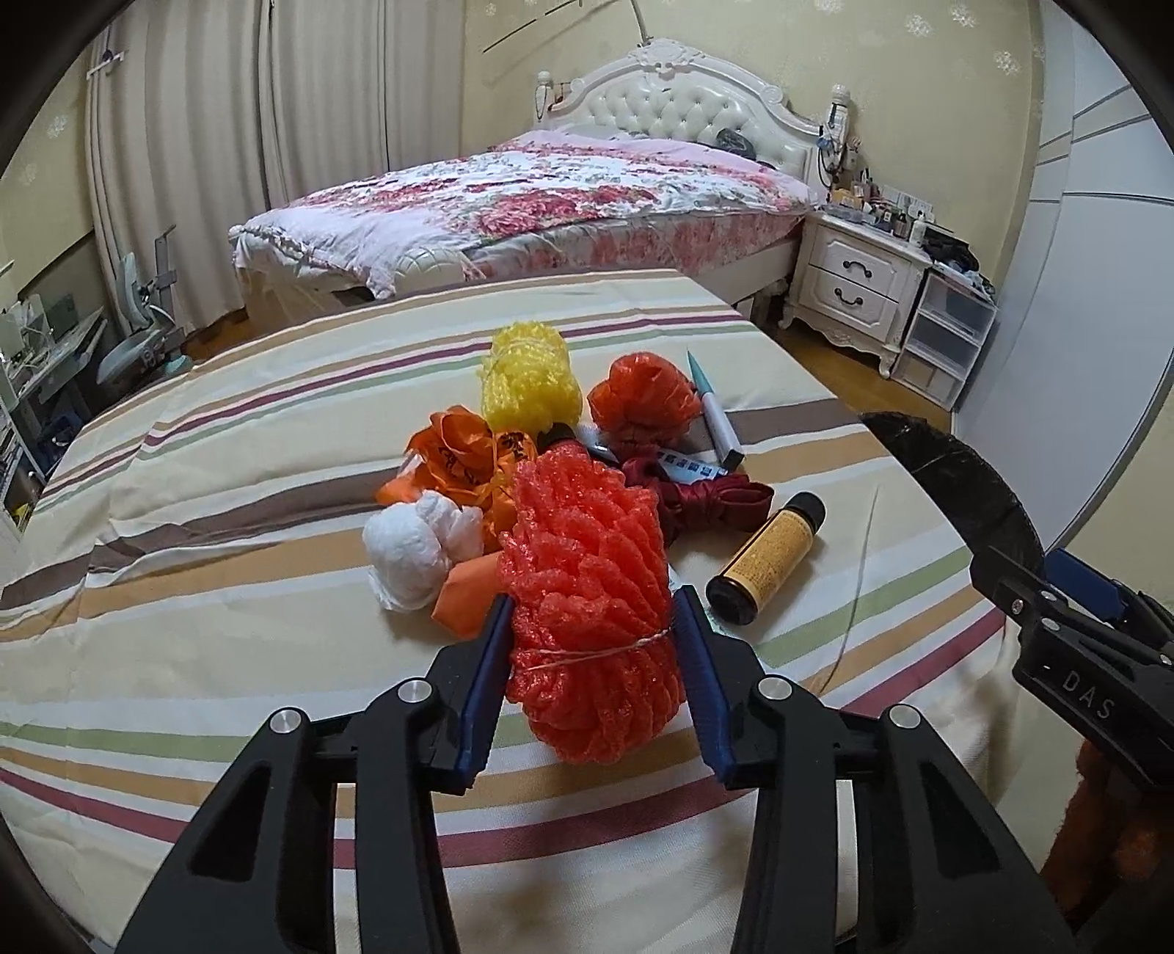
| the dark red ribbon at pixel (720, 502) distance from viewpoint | 7.3 inches |
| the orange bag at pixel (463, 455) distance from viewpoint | 7.1 inches |
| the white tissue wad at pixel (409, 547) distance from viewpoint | 5.9 inches |
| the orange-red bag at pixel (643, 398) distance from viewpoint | 8.1 inches |
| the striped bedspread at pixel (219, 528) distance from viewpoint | 7.4 inches |
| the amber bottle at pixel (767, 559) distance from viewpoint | 6.5 inches |
